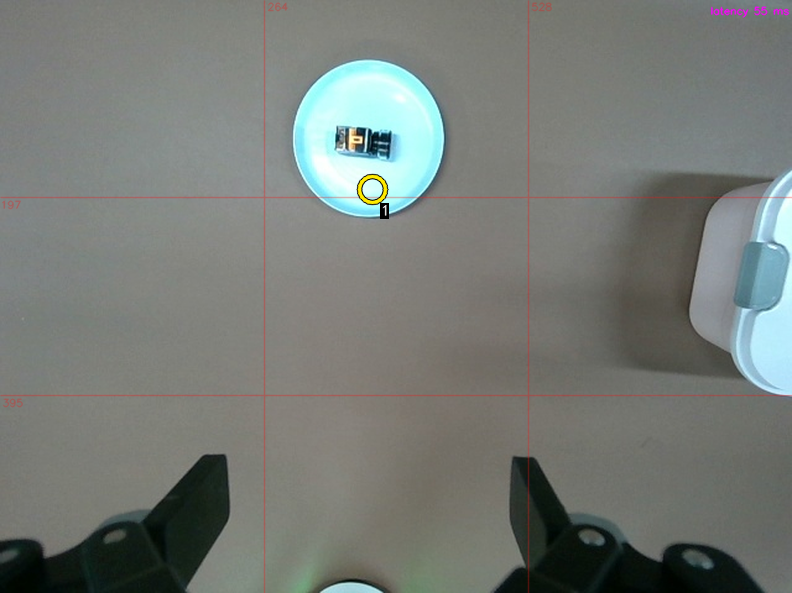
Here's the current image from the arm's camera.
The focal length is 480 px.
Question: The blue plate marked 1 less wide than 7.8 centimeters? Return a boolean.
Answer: False

